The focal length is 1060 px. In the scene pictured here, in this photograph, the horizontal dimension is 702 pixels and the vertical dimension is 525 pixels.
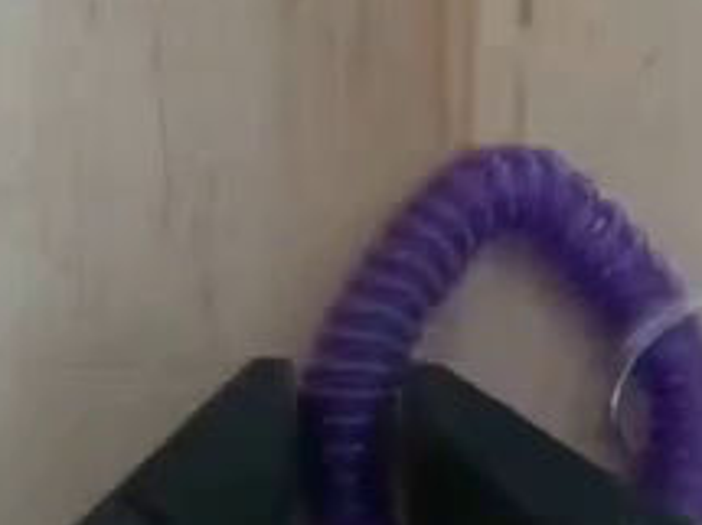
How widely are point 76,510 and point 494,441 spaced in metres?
0.043

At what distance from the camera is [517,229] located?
0.373 feet

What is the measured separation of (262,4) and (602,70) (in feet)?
0.133

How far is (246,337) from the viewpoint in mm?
110

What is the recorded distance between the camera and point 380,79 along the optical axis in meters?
0.118

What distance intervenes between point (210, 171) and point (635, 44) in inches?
2.10

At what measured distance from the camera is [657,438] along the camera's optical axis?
4.49 inches

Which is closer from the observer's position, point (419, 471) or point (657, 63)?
point (419, 471)

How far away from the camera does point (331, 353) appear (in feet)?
0.347

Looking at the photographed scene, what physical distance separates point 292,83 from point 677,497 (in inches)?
2.32

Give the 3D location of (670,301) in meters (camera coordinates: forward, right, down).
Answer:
(0.116, 0.034, 0.004)

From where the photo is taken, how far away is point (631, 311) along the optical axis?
114 millimetres

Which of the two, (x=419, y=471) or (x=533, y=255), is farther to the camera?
(x=533, y=255)

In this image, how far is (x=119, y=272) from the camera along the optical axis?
4.22 inches

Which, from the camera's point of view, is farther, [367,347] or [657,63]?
[657,63]

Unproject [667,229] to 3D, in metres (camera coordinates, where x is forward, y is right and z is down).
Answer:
(0.124, 0.036, -0.004)

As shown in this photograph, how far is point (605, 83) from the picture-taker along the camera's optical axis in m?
0.125
